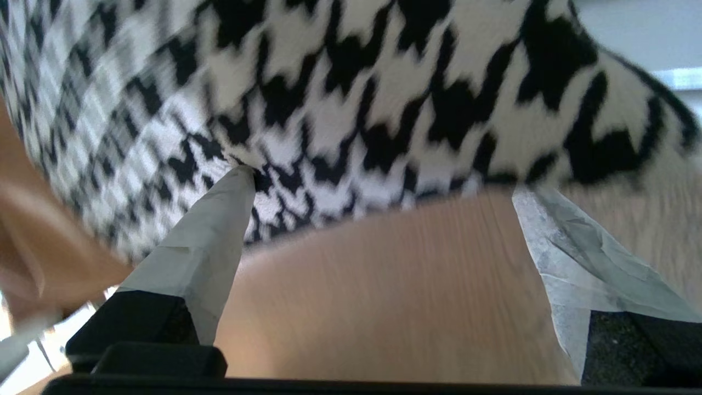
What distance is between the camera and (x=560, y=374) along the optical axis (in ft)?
0.94

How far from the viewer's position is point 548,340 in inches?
11.15

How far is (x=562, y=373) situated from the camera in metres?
0.29
